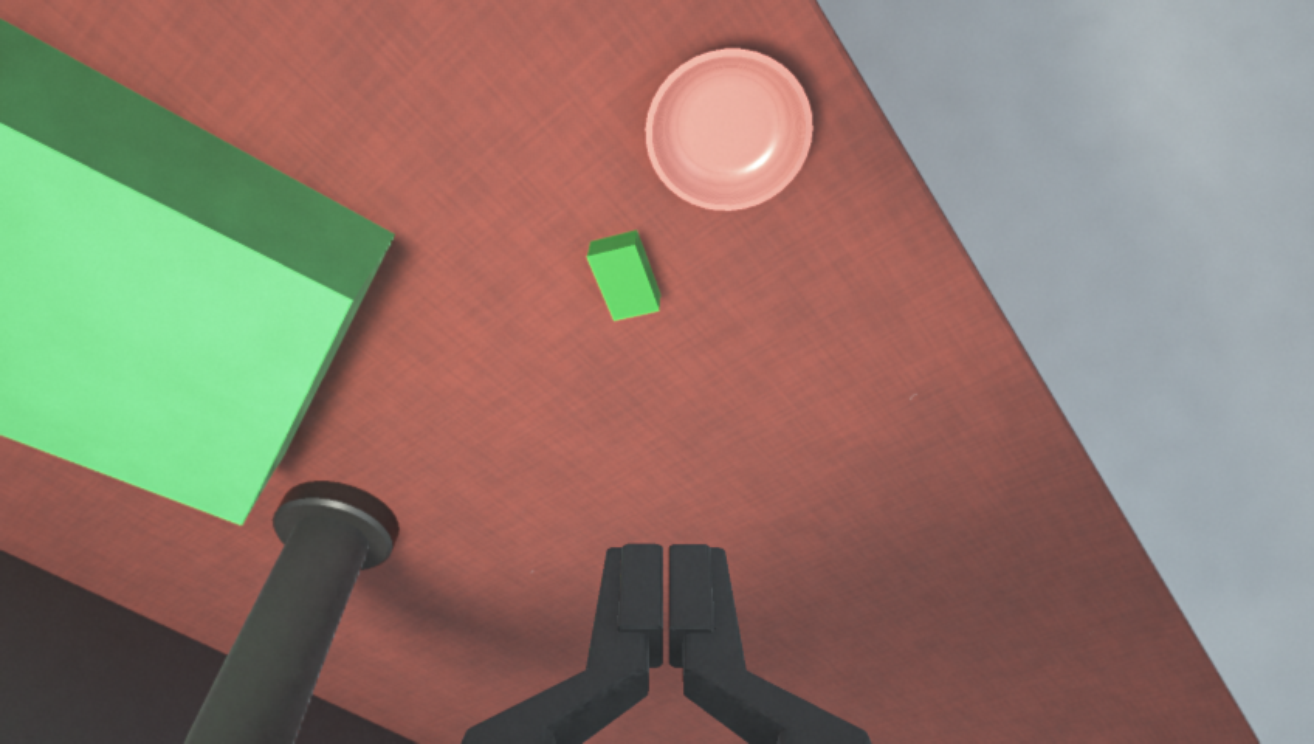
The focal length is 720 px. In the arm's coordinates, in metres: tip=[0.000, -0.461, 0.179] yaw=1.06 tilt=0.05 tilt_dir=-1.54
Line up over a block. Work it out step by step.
Block: pixel (625, 275)
Going straight down, the gripper lands at: (689, 88)
Error right in the picture ≈ -0.033 m
Error up in the picture ≈ -0.095 m
Picture right, in the arm's axes = (cos(yaw), sin(yaw)) = (cos(1.06), sin(1.06)) = (0.489, 0.872)
Picture up, in the arm's axes = (-sin(yaw), cos(yaw)) = (-0.872, 0.489)
Move = error right × picture right + error up × picture up = -0.033 × (0.489, 0.872) + (-0.095) × (-0.872, 0.489) = (0.067, -0.075) m
Goal = tip + move = (0.000, -0.461) + (0.067, -0.075) = (0.067, -0.536) m
Length of the move = √(0.067² + (-0.075)²) = 0.101 m
Already lined up (within 0.02 m)? 0.101 ≥ 0.02, so no
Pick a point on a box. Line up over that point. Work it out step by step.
Box: pixel (160, 287)
Going straight down, the gripper lands at: (689, 88)
Error right in the picture ≈ -0.252 m
Error up in the picture ≈ -0.077 m
Picture right, in the arm's axes = (cos(yaw), sin(yaw)) = (cos(1.06), sin(1.06)) = (0.489, 0.872)
Picture up, in the arm's axes = (-sin(yaw), cos(yaw)) = (-0.872, 0.489)
Move = error right × picture right + error up × picture up = -0.252 × (0.489, 0.872) + (-0.077) × (-0.872, 0.489) = (-0.056, -0.257) m
Goal = tip + move = (0.000, -0.461) + (-0.056, -0.257) = (-0.056, -0.718) m
Length of the move = √((-0.056)² + (-0.257)²) = 0.263 m
Already lined up (within 0.02 m)? 0.263 ≥ 0.02, so no
